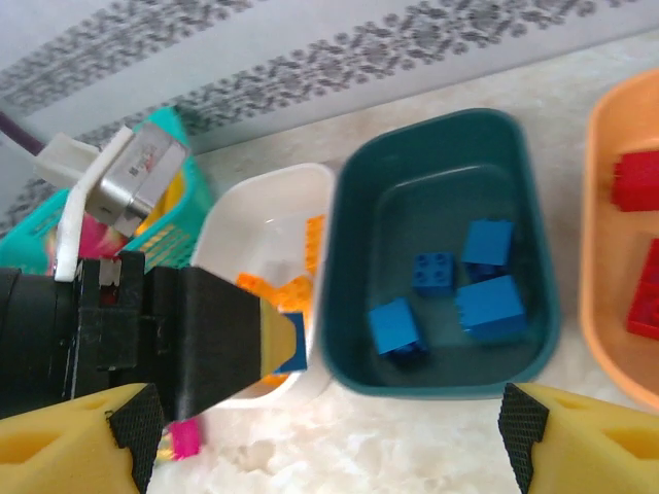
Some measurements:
Hand placement for shoving the red lego at pixel 644,313 away from the gripper: right or left side of it, from the camera's view?
left
In photo terms, if a rope tied to the orange tub at pixel 623,126 is pulled rightwards, does the orange tub at pixel 623,126 move toward the centre or away from the centre?
away from the centre
If the picture stays fixed, which way must the frame move to put the orange tub at pixel 623,126 in the centre, left or right?
right
